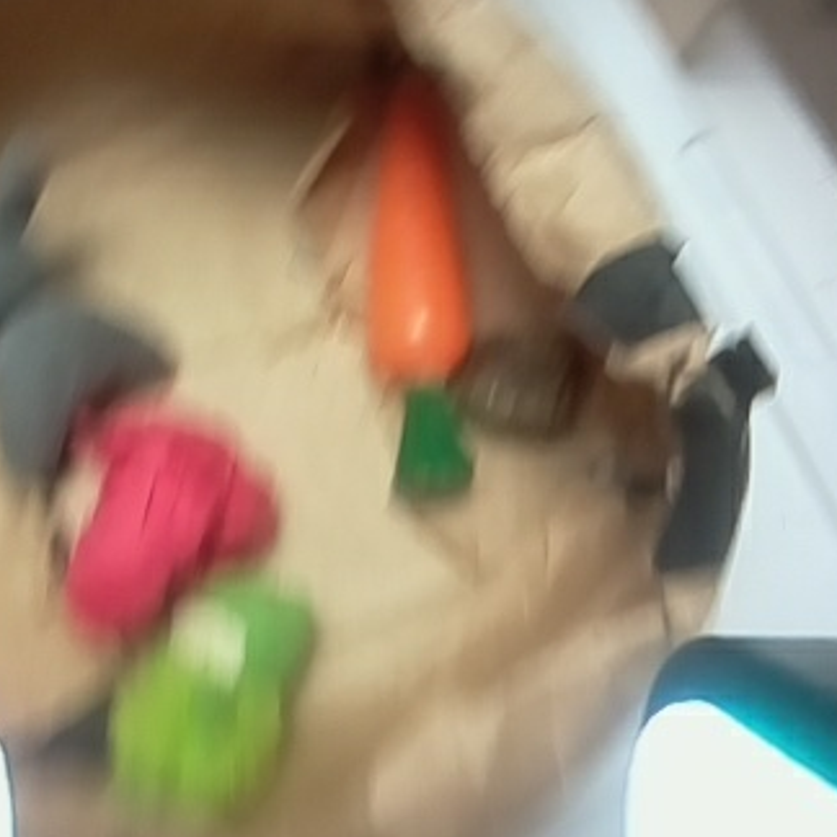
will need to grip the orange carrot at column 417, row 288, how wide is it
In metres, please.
0.025 metres
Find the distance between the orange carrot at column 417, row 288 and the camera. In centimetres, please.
24.7 centimetres
